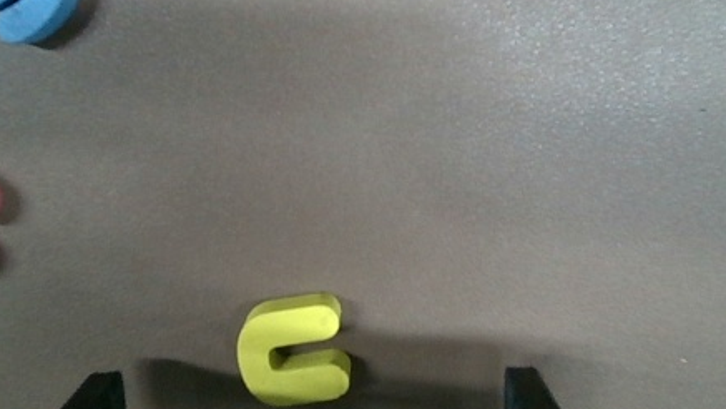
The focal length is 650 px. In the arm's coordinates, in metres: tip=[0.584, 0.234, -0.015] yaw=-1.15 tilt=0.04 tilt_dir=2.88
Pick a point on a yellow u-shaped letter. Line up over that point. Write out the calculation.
Yellow u-shaped letter: pixel (279, 378)
Going straight down, the gripper lands at: (316, 378)
Error right in the image ≈ -0.007 m
Error up in the image ≈ 0.010 m
Image right, in the arm's axes = (cos(yaw), sin(yaw)) = (cos(-1.15), sin(-1.15)) = (0.408, -0.913)
Image up, in the arm's axes = (-sin(yaw), cos(yaw)) = (0.913, 0.408)
Move = error right · image right + error up · image up = -0.007 · (0.408, -0.913) + 0.010 · (0.913, 0.408) = (0.006, 0.010) m
Goal = tip + move = (0.584, 0.234) + (0.006, 0.010) = (0.590, 0.244) m
Length of the move = √(0.006² + 0.010²) = 0.012 m
Already lined up (within 0.02 m)? 0.012 < 0.02, so yes
